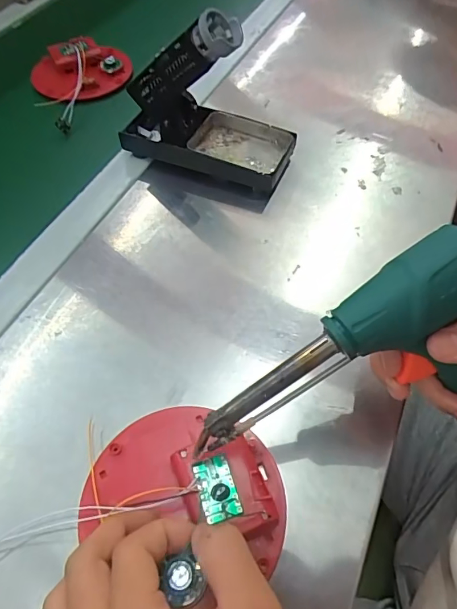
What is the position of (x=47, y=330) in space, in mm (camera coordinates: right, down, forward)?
(-143, 20, 350)

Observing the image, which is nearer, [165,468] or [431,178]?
[165,468]

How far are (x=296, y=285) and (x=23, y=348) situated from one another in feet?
0.733

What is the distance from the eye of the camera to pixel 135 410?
1.010ft

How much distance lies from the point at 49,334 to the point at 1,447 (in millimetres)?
89

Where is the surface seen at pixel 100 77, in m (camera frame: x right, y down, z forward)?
(-0.162, -0.289, 0.564)

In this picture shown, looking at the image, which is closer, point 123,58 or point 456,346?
point 456,346

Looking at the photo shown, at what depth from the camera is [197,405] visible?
30.7 cm

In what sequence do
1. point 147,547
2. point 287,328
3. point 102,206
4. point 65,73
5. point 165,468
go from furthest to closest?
point 65,73, point 102,206, point 287,328, point 165,468, point 147,547

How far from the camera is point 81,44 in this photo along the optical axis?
567mm

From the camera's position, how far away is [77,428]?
11.90 inches

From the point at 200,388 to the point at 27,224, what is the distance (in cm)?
46.8

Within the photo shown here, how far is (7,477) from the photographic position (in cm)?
28.8

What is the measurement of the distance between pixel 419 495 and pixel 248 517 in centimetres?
27.9

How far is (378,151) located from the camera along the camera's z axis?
46.7 centimetres

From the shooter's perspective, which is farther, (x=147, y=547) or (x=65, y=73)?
(x=65, y=73)

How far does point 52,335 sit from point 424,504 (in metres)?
0.388

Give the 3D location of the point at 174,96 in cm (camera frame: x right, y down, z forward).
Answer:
(-5.2, -20.1, 42.7)

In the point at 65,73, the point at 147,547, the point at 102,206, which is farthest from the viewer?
the point at 65,73

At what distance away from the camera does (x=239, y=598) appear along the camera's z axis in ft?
0.624

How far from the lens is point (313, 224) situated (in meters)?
0.411

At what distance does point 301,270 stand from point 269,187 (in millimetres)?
95

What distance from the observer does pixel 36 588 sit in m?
0.258
